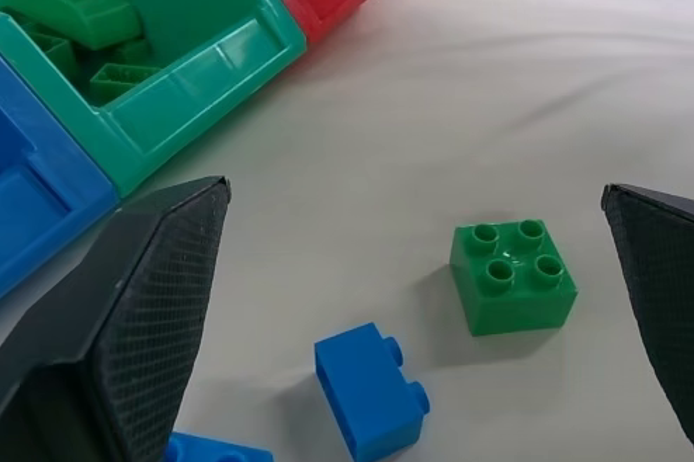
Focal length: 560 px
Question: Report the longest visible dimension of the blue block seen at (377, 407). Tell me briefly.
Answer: I'd guess 3.4 centimetres.

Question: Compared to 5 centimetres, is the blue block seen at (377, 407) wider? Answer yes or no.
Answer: no

